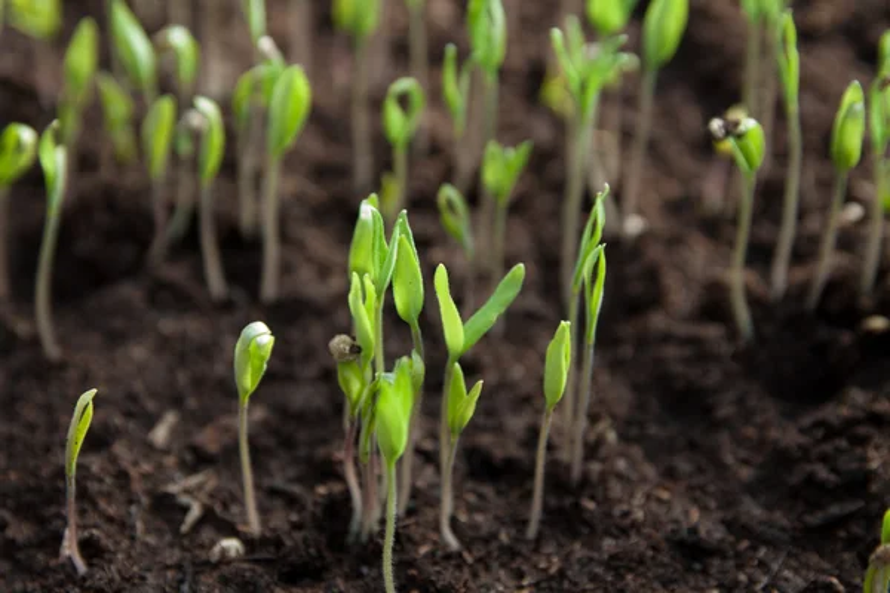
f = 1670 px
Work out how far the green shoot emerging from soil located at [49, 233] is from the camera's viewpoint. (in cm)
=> The green shoot emerging from soil located at [49, 233] has a depth from the camera of 29cm.
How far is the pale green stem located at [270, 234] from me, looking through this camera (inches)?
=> The pale green stem located at [270, 234] appears at a camera distance of 12in.
